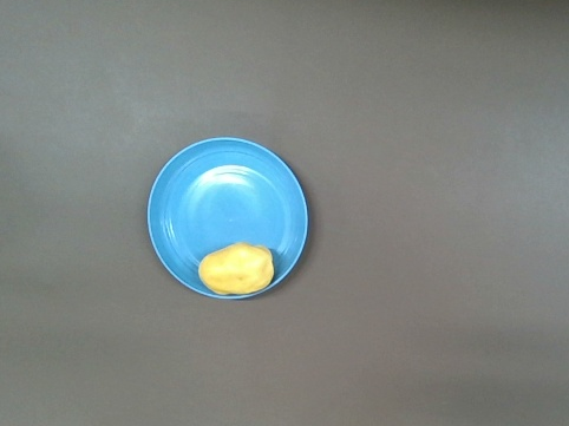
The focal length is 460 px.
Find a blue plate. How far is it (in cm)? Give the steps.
Pixel: (227, 191)
Opposite edges: (148, 218), (307, 218)
Apparent size = 307 - 148 = 159 px
Actual size: about 19.9 cm
Distance from the camera = focal length * actual size / apparent size = 460 * 19.9 / 159 = 57.6 cm
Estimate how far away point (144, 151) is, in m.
0.577
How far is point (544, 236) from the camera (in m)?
0.590
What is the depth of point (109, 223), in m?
0.589
